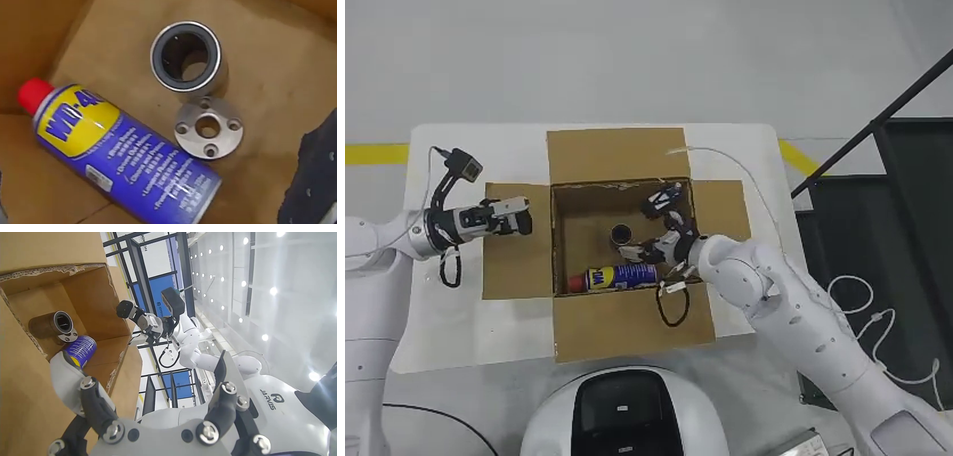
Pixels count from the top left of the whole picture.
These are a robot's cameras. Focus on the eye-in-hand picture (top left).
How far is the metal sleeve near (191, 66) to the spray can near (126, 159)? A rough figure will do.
From the metal sleeve near (191, 66) to the spray can near (126, 159) it is 103 mm.
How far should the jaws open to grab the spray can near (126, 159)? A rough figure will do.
Measured across, the spray can near (126, 159) comes to 60 mm.
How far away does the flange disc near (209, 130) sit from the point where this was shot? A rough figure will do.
In camera coordinates, the flange disc near (209, 130) has a depth of 275 mm.
